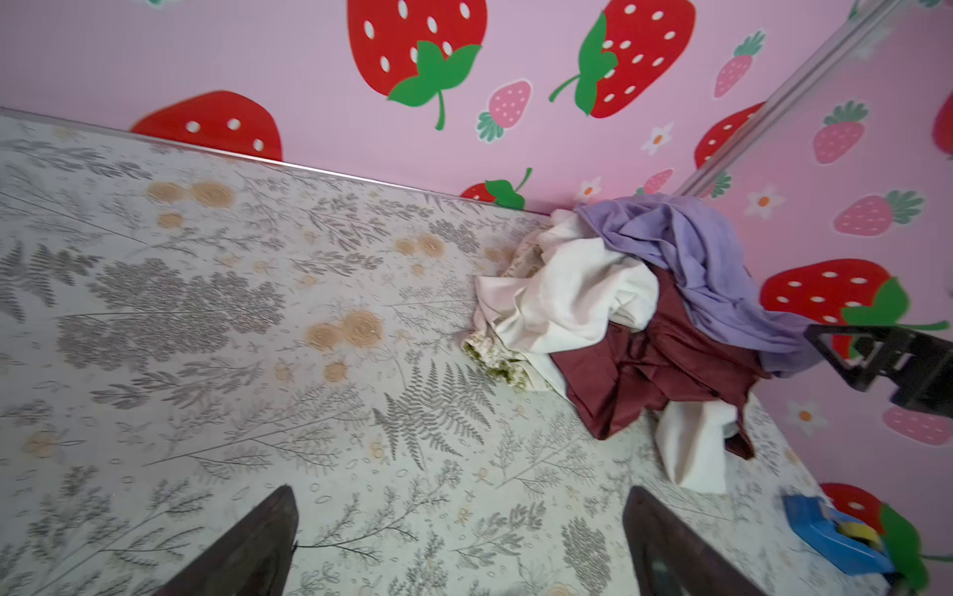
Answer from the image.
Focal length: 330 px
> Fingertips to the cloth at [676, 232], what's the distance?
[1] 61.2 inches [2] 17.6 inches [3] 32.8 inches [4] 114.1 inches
2
